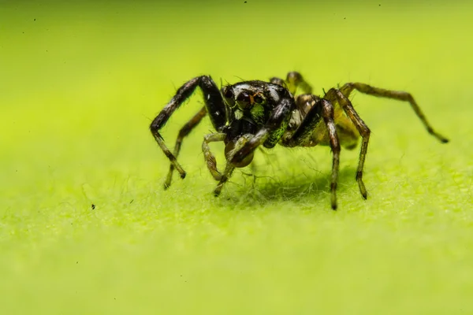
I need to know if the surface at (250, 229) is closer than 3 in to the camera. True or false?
true
